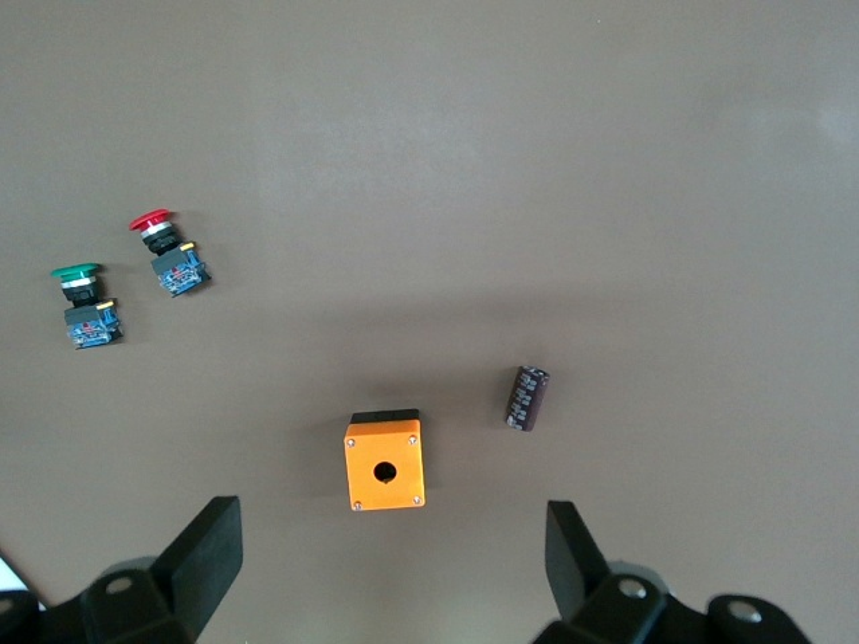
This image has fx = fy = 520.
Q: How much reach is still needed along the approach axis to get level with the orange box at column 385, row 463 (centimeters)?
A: 33.5 centimeters
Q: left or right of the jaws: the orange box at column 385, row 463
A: left
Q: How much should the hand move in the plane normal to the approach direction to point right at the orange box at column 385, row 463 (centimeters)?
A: left 3.2 centimeters; down 11.7 centimeters
